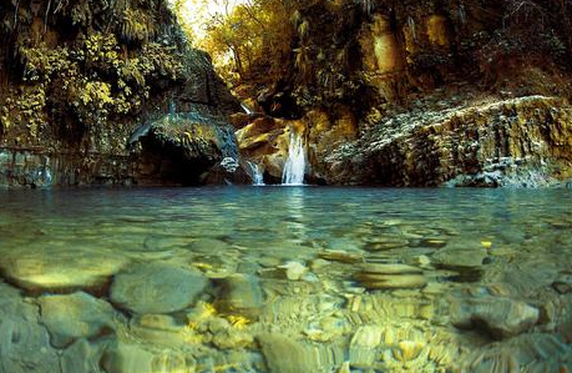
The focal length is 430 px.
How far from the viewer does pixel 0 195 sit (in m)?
4.90

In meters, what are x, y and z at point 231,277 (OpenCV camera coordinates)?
(-0.19, 0.32, 1.50)

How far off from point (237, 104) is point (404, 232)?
8827 millimetres

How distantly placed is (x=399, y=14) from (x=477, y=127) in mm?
5480

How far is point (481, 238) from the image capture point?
2305 millimetres

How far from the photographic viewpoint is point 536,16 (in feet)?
38.7

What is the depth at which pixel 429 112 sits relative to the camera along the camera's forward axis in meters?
12.0

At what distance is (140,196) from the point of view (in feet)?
16.9

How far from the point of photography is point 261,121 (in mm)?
14220

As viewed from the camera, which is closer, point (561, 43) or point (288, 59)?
point (561, 43)

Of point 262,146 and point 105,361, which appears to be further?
point 262,146

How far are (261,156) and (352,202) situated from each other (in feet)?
26.9

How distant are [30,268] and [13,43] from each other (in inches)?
275

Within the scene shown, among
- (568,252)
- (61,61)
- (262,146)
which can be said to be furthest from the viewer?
(262,146)

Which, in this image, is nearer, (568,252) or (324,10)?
(568,252)

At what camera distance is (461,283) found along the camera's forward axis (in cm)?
149

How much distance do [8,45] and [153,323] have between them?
7.52 meters

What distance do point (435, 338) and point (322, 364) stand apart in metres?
0.33

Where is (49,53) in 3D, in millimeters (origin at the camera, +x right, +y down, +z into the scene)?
(-4236, -2385, 7421)

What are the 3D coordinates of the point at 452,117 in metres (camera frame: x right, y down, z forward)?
(3.84, -1.59, 10.15)

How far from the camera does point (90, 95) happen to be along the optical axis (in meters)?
7.81

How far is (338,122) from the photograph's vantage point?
13.1m

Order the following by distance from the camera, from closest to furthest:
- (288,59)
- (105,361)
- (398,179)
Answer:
(105,361) → (398,179) → (288,59)
